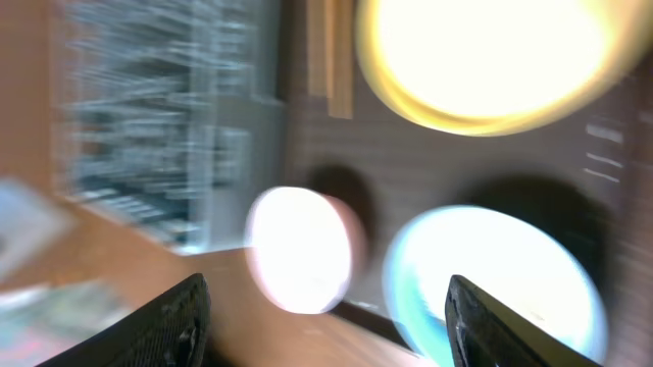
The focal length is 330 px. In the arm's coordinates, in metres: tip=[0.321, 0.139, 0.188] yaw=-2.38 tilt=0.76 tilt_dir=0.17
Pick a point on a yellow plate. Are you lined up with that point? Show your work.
Yellow plate: pixel (402, 25)
Where the gripper would land if lowered vertically: (476, 227)
Gap right in the picture ≈ -0.070 m
Gap up in the picture ≈ 0.163 m
Picture right, in the arm's axes = (cos(yaw), sin(yaw)) = (cos(-2.38), sin(-2.38)) = (-0.724, -0.690)
Picture up, in the arm's axes = (-sin(yaw), cos(yaw)) = (0.690, -0.724)
Move = gap right × picture right + gap up × picture up = -0.070 × (-0.724, -0.690) + 0.163 × (0.690, -0.724) = (0.163, -0.070) m
New position = tip + move = (0.321, 0.139) + (0.163, -0.070) = (0.484, 0.069) m
Distance to move = √(0.163² + (-0.070)²) = 0.177 m
Lined up (within 0.02 m)? 0.177 ≥ 0.02, so no
